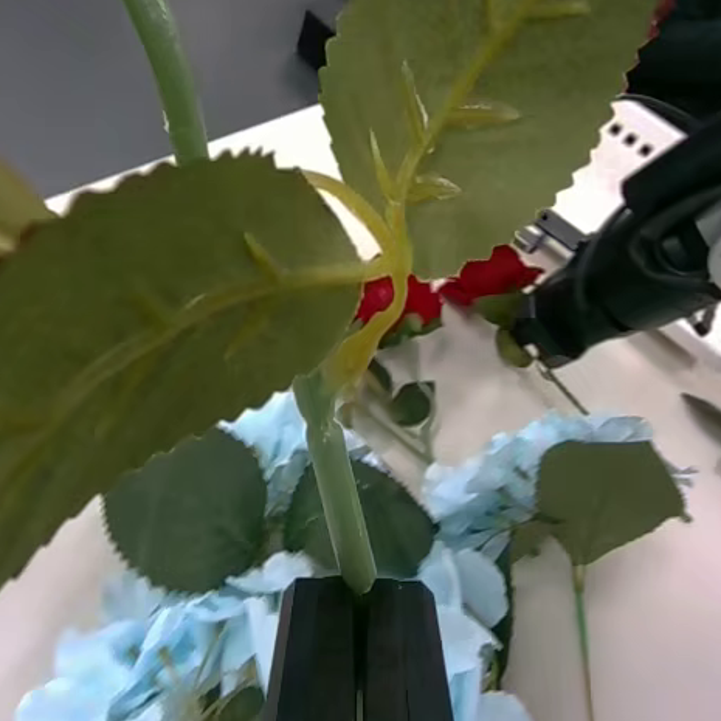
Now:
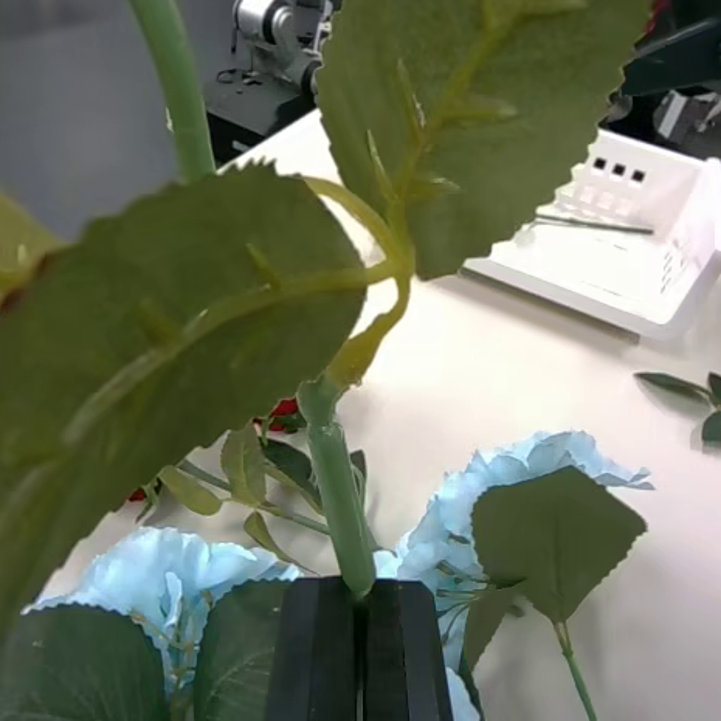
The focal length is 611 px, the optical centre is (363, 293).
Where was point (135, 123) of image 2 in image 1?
[251, 14]
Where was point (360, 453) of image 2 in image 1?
[431, 384]
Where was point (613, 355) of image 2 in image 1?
[667, 371]
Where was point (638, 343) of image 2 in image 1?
[692, 367]
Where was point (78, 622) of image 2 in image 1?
[215, 440]
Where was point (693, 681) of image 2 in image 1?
[661, 650]
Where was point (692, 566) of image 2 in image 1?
[686, 565]
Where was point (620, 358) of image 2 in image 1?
[674, 376]
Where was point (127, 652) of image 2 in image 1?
[246, 475]
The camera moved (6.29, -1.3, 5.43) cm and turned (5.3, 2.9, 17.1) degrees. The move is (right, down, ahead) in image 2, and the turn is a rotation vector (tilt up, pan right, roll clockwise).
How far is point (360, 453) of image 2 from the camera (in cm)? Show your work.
Match in image 1: (431, 384)
Lens distortion: small
With the camera's turn undone = (431, 384) rotated by (-5.3, -2.9, -17.1) degrees = (434, 421)
Disparity in x = 434 − 360 = 74 px
Pixels from centre = 434 − 363 = 71 px
Depth = (focal length × move right − pixels from centre × move ahead) / disparity = (611 × 6.29 − 71 × 5.43) / 74 = (3843.19 − 385.53) / 74 = 3457.66 / 74 = 46.7 cm
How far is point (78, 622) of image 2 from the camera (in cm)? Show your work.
Match in image 1: (215, 440)
Lens distortion: small
With the camera's turn undone = (215, 440) rotated by (-5.3, -2.9, -17.1) degrees = (238, 547)
Disparity in x = 238 − 78 = 160 px
Pixels from centre = 238 − 363 = -125 px
Depth = (focal length × move right − pixels from centre × move ahead) / disparity = (611 × 6.29 − (-125) × 5.43) / 160 = (3843.19 − (-678.75)) / 160 = 4521.94 / 160 = 28.3 cm
